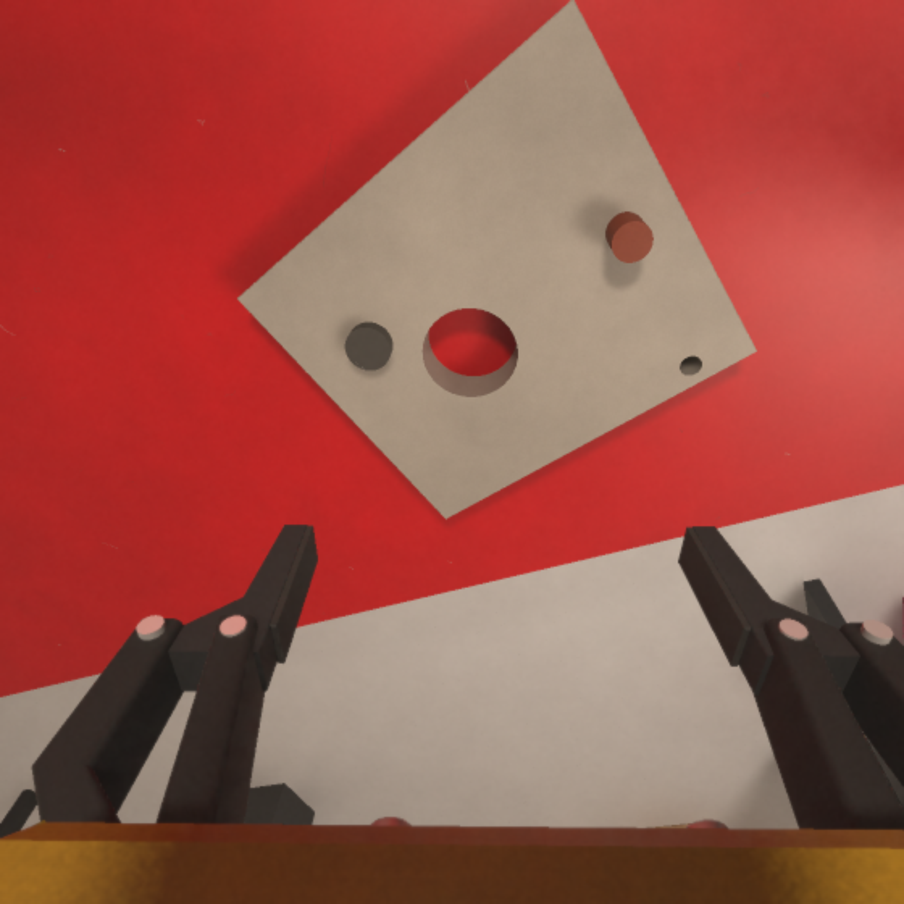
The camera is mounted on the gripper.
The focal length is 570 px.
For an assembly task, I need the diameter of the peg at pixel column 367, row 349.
~23 mm

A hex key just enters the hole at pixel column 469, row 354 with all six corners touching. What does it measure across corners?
~47 mm

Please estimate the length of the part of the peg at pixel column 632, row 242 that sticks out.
~19 mm

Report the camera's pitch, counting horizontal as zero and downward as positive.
~56 deg

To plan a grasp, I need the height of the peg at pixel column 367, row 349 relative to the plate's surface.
~7 mm

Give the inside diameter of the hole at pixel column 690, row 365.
~10 mm

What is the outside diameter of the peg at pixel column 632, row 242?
~16 mm

